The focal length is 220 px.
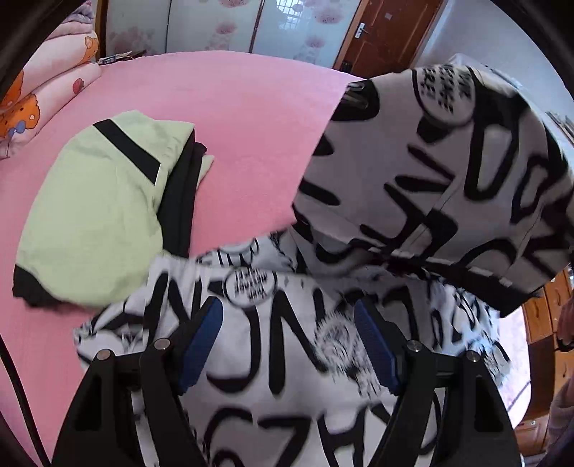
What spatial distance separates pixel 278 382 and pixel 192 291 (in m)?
0.119

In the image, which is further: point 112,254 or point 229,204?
point 229,204

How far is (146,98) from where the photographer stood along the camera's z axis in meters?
0.420

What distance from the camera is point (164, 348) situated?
0.066 m

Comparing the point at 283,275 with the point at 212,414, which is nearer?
the point at 212,414

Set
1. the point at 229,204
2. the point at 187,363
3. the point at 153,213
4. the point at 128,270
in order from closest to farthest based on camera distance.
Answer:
the point at 187,363 < the point at 128,270 < the point at 153,213 < the point at 229,204

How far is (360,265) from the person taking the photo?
0.236m

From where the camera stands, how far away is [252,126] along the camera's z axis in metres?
0.411

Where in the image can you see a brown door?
(386, 32)

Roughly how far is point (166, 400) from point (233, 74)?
842 mm

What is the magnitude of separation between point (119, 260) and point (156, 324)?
82 mm

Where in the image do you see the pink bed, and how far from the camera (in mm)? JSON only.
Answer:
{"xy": [233, 118], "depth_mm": 417}

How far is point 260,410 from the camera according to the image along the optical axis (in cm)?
16.0

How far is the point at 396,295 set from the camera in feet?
0.837

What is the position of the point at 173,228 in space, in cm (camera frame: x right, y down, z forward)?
(-12.9, -1.7, 23.0)

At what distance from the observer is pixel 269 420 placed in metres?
0.156

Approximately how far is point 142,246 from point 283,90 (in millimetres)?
620

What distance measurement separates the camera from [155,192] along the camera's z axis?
229 mm

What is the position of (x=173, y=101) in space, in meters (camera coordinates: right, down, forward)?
(-0.288, -0.361, 0.424)
